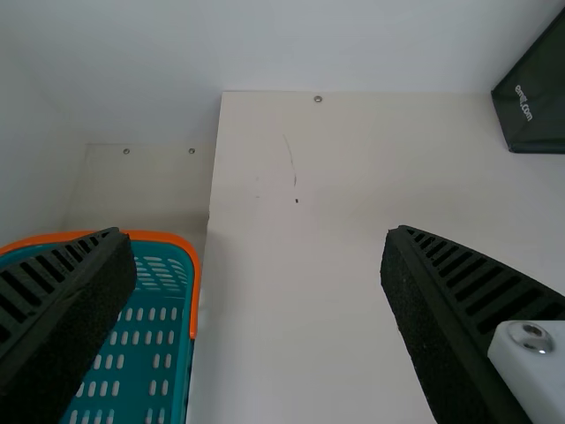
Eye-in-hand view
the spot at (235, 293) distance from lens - 43.0 centimetres
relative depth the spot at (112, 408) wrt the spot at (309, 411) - 7.0 centimetres
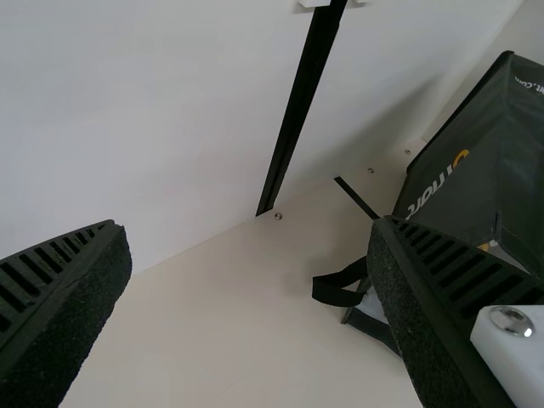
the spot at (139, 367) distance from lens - 39.8 centimetres
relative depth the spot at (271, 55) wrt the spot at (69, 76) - 10.3 centimetres
